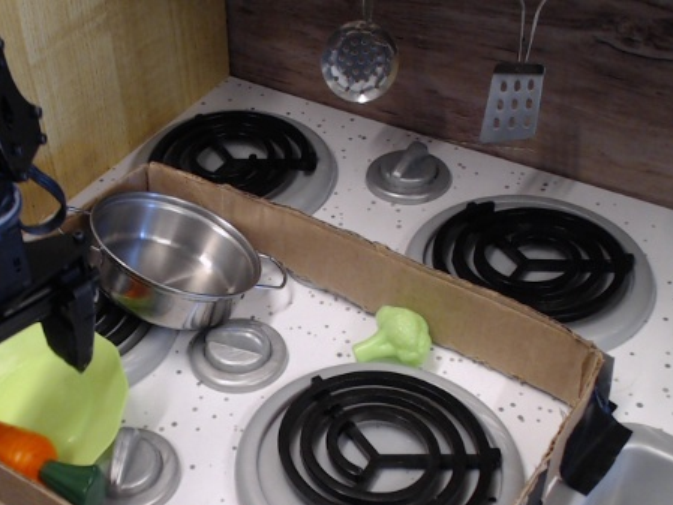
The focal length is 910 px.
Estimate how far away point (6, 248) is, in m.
0.37
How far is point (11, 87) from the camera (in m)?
0.33
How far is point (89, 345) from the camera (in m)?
0.43
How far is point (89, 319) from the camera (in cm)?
42.2
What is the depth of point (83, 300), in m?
0.41
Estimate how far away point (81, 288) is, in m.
0.41
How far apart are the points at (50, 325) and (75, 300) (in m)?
0.04
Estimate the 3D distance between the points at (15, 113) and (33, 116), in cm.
1.8
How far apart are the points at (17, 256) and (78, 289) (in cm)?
4.1
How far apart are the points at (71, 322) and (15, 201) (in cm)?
7.9
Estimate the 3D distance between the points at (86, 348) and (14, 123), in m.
0.13
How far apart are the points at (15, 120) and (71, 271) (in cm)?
8.9
